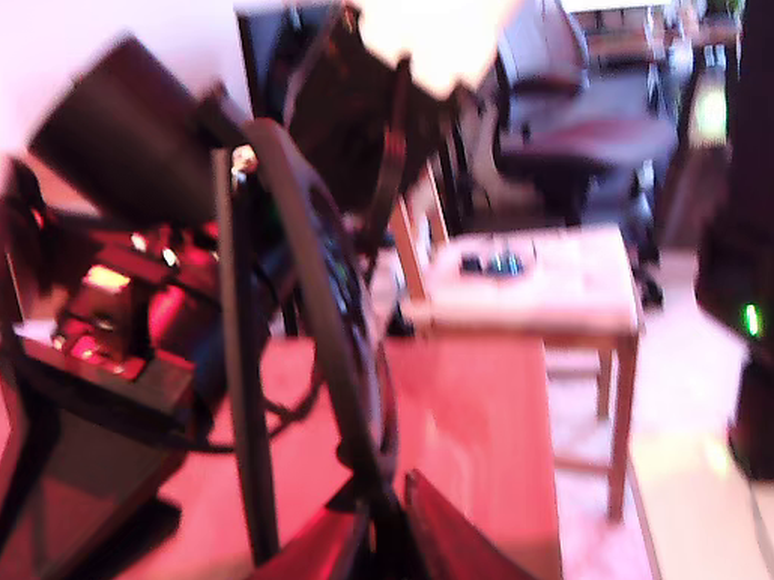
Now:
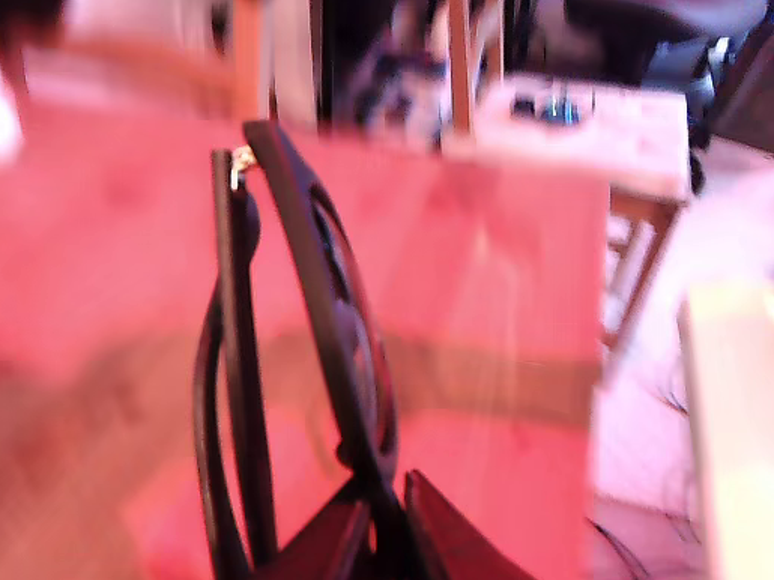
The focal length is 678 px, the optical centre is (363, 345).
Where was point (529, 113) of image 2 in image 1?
[477, 270]
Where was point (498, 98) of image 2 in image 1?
[446, 260]
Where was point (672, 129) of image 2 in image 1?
[612, 264]
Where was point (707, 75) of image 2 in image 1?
[642, 198]
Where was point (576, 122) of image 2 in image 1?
[522, 271]
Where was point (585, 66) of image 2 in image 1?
[528, 209]
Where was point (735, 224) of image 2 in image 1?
[701, 332]
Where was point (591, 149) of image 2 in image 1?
[541, 294]
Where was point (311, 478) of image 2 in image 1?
out of view
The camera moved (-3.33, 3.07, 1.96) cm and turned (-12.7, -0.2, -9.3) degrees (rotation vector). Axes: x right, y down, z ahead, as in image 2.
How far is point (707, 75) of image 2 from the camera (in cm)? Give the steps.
In image 1: (642, 198)
Lens distortion: small
Without the rotation = (642, 198) rotated by (12.7, 0.2, 9.3) degrees = (698, 83)
Parallax in x = 698 - 707 = -9 px, too small to triangulate
Depth ≈ 343.7 cm
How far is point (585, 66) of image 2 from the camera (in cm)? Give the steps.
In image 1: (528, 209)
Lens distortion: small
Without the rotation = (528, 209) rotated by (12.7, 0.2, 9.3) degrees = (576, 75)
Parallax in x = 576 - 585 = -9 px, too small to triangulate
Depth ≈ 291.9 cm
